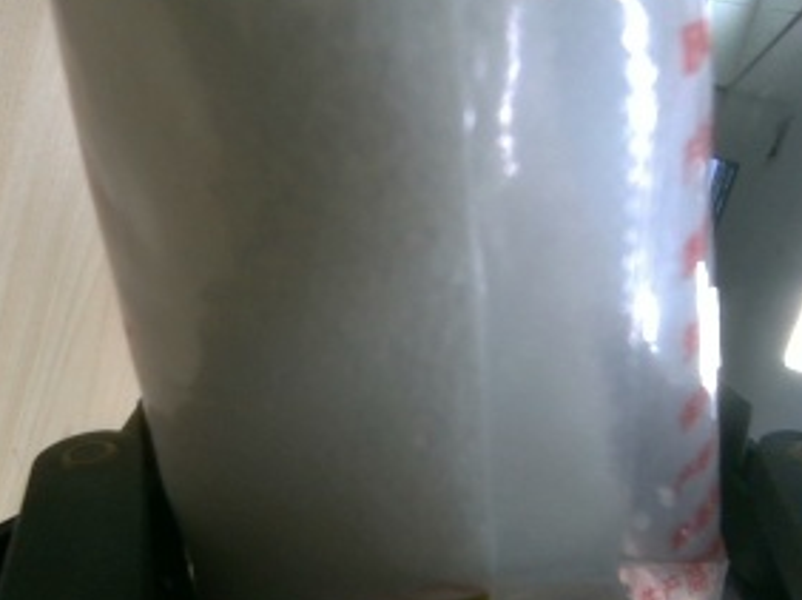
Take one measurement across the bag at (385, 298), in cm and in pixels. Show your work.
Real span ≈ 6.5 cm
Edges: (120, 298), (715, 298)
Apparent span = 715 - 120 = 595 px
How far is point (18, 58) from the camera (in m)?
0.194
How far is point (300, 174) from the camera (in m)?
0.056
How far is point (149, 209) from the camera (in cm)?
6.1
